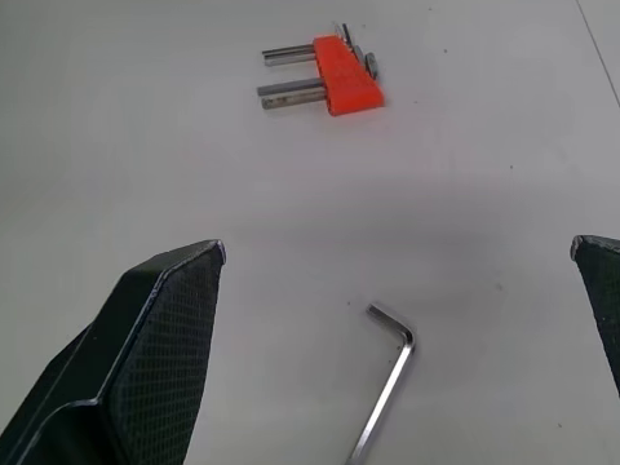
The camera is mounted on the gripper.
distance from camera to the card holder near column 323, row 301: can't see any card holder
deeper of the point at column 169, row 434 and the point at column 346, row 137: the point at column 346, row 137
key visible: yes
the red holder near column 342, row 57 depth estimate: 28.2 centimeters
